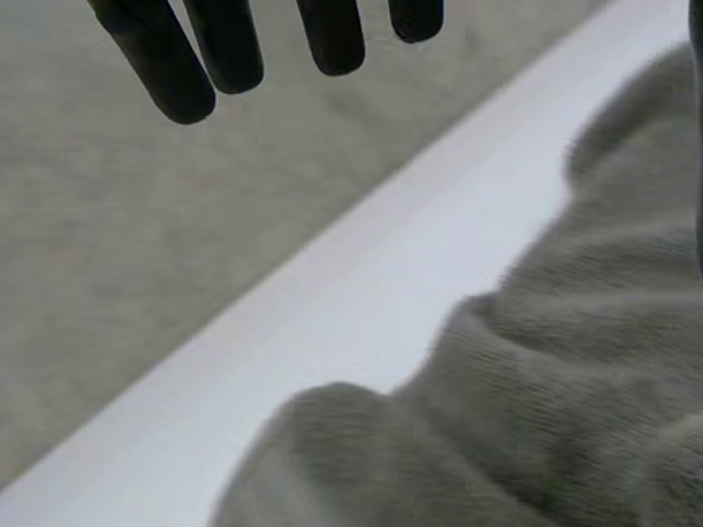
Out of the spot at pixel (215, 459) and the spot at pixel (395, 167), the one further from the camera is the spot at pixel (395, 167).
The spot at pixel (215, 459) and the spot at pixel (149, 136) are thirty-five centimetres apart.
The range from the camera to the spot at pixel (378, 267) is fifty-nine centimetres.
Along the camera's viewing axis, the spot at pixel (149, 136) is sixty-seven centimetres out.
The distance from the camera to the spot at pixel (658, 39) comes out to sixty centimetres.
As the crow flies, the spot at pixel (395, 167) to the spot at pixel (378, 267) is twenty-one centimetres.
